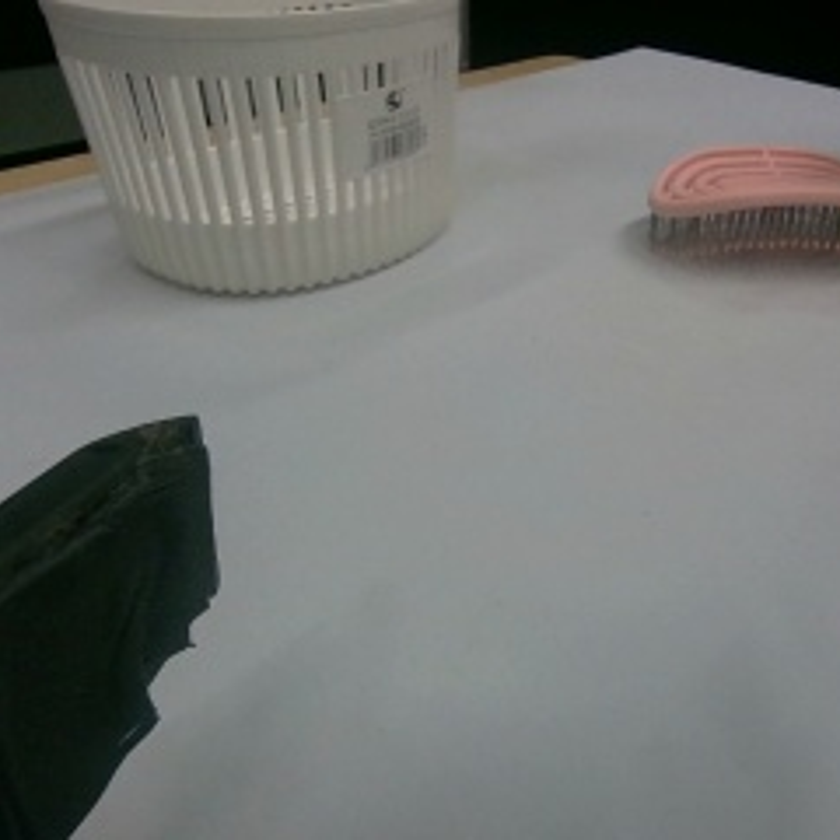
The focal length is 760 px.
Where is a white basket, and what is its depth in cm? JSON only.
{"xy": [264, 106], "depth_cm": 25.5}
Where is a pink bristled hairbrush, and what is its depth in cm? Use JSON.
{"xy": [743, 201], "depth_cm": 33.1}
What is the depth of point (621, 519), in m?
0.209
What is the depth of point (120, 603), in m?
0.071
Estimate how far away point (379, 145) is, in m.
0.287
